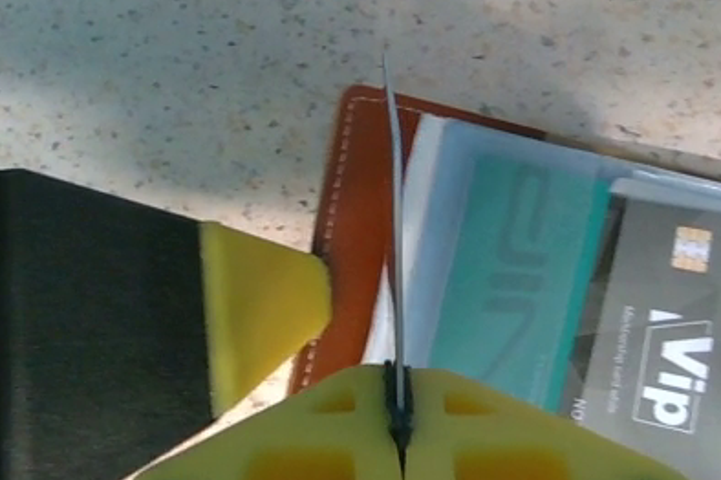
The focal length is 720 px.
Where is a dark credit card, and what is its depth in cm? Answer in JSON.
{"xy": [690, 345], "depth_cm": 18.1}
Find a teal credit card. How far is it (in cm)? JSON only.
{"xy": [531, 224], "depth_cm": 18.4}
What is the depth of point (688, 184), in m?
0.19
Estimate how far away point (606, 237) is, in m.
0.18
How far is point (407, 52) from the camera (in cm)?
21.6
